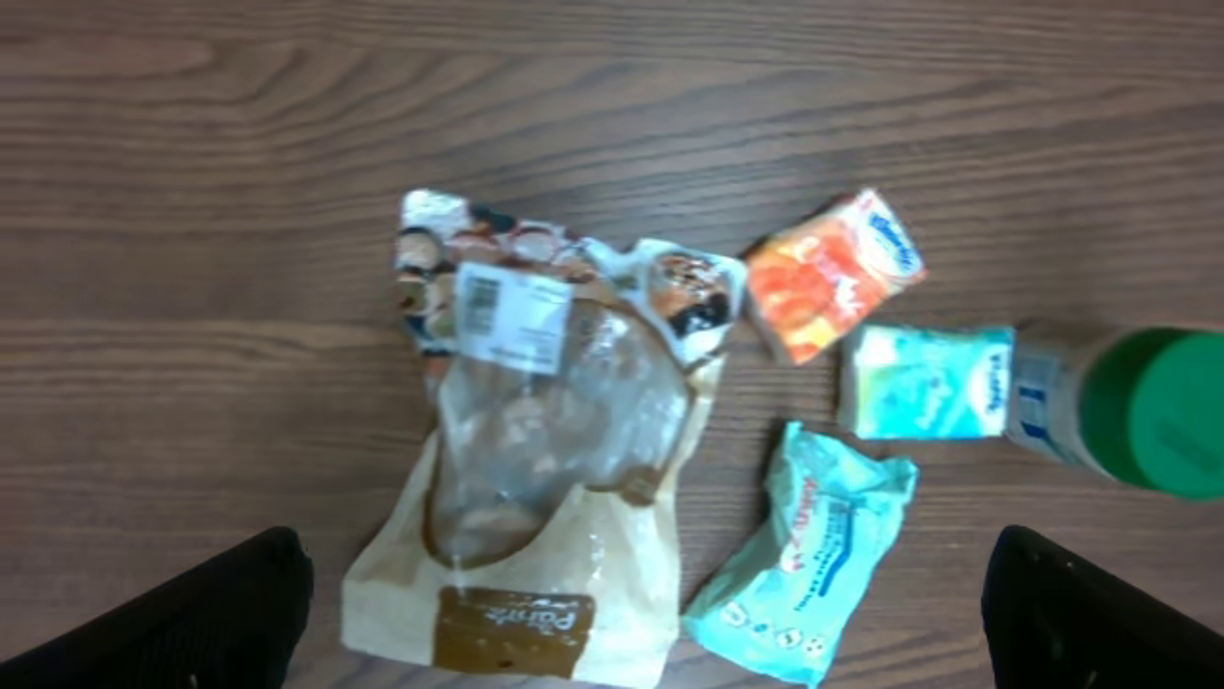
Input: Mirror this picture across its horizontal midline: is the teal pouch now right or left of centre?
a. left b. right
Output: b.
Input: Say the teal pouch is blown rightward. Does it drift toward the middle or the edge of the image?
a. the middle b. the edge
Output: b.
